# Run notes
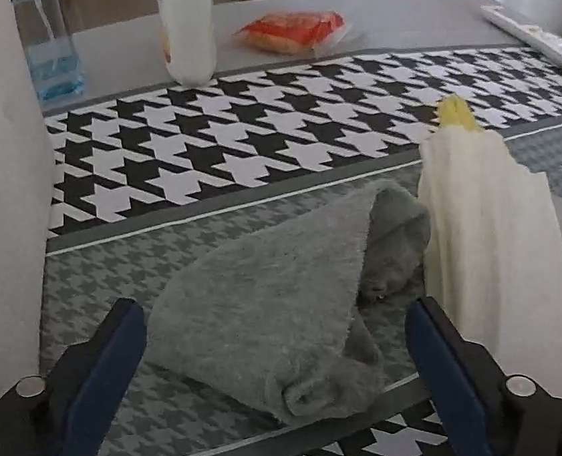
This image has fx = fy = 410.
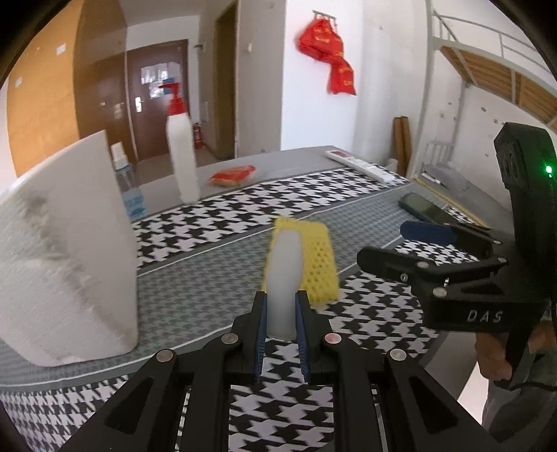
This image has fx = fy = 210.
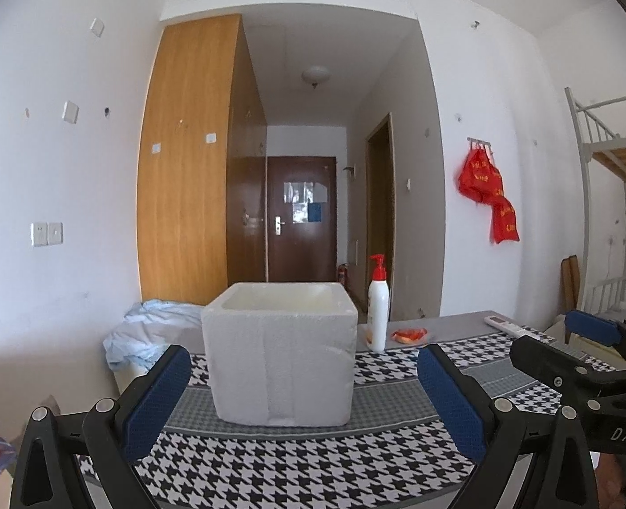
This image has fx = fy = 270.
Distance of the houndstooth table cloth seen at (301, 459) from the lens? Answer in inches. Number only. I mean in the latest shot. 9.7
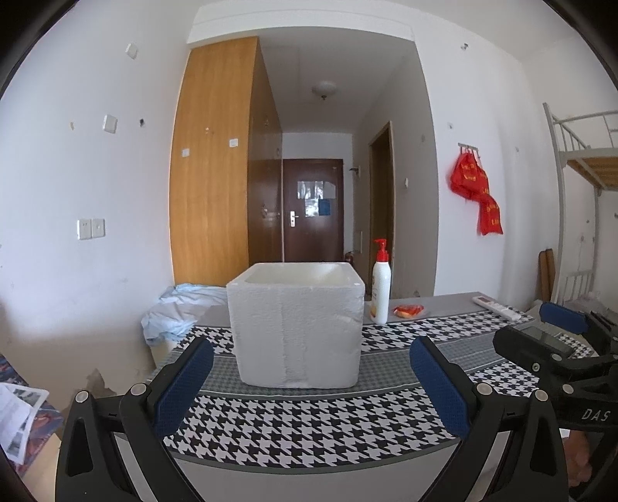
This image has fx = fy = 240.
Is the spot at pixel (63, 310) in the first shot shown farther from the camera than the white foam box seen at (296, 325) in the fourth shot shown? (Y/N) N
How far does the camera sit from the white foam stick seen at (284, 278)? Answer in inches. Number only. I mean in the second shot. 5.0
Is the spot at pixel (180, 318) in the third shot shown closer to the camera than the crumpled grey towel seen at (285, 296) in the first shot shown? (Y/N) N
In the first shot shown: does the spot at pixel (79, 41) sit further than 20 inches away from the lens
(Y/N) N
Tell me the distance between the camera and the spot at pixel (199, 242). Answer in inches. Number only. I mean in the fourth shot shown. 58.5
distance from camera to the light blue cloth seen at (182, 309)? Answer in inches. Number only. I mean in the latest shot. 47.8
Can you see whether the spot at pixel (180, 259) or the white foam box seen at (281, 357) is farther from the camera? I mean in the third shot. spot at pixel (180, 259)
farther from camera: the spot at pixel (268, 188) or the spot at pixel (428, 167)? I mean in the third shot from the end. spot at pixel (428, 167)
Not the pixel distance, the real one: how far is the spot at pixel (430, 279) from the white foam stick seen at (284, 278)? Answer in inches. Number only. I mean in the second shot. 3.3
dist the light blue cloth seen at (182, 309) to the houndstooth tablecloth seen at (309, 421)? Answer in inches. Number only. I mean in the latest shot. 47.6
